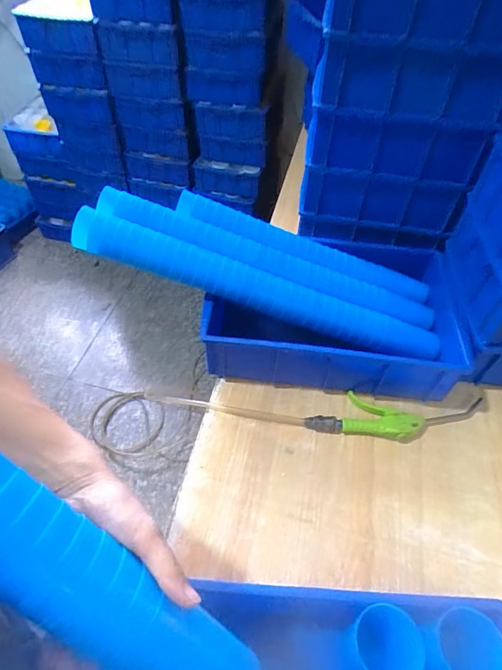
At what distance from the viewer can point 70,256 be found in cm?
184.0

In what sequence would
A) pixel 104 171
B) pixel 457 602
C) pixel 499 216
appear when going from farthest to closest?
pixel 104 171 → pixel 499 216 → pixel 457 602

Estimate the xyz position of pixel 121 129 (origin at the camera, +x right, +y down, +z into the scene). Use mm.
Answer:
(-454, -721, 1450)

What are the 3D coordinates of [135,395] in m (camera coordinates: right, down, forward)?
(-0.419, 0.220, 1.494)

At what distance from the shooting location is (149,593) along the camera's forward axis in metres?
0.279

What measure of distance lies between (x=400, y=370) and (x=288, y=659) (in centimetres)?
38.7

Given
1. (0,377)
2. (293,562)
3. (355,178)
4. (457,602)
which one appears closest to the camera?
(0,377)

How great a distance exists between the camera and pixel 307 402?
0.655 meters

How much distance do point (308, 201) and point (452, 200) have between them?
0.259 m

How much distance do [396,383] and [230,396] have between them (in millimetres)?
261

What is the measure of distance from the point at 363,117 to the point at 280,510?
0.612 metres

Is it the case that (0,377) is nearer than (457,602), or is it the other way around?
(0,377)

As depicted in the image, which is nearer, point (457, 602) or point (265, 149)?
point (457, 602)

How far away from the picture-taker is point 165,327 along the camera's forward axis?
5.556 ft

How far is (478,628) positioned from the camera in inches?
15.48

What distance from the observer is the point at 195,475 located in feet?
1.894

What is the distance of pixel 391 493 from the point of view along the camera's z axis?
1.895 ft

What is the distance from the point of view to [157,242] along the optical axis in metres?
0.593

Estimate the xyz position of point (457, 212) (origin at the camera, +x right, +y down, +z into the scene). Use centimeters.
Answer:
(37.4, -22.1, 74.5)

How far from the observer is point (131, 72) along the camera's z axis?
4.450ft

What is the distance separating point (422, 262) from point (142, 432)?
1043 millimetres

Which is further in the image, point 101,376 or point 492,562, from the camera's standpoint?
point 101,376

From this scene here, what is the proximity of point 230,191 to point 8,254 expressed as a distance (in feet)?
3.446
